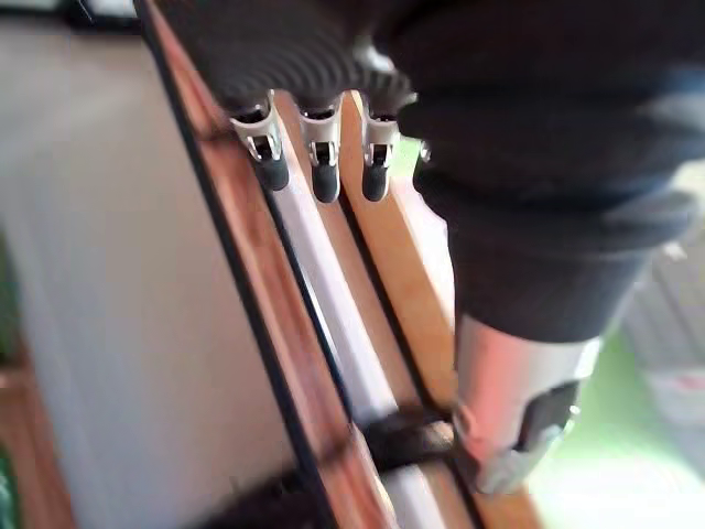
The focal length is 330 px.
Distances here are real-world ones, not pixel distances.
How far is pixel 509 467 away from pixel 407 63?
0.094m

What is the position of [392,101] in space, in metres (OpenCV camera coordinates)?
(0.010, -0.055, 0.106)

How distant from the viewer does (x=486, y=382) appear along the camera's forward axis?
0.076 m

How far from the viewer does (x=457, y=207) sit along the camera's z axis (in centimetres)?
6.4

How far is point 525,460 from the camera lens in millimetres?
82

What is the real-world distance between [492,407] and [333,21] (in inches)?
3.36

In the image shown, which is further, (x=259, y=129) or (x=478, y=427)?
(x=259, y=129)

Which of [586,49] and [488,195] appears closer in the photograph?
[586,49]

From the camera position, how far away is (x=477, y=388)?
79 millimetres

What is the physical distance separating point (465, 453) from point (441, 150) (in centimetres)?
7.7

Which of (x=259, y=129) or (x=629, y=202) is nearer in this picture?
(x=629, y=202)

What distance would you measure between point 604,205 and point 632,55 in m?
0.021

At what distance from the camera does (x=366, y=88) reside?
0.237 feet

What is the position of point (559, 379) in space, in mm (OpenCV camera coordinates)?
(40, 22, 68)

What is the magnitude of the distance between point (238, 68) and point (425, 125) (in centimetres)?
4.6

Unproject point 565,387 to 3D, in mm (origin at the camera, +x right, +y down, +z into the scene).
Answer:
(42, 24, 70)

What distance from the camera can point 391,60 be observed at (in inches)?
2.33

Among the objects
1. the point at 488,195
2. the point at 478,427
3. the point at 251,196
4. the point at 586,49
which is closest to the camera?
the point at 586,49

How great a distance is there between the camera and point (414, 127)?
0.063 m

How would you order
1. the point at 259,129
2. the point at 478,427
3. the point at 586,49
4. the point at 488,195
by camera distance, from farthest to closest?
1. the point at 259,129
2. the point at 478,427
3. the point at 488,195
4. the point at 586,49

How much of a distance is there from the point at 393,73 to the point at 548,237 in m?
0.044

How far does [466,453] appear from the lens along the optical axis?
0.293ft

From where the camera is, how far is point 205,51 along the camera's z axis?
7.1 centimetres
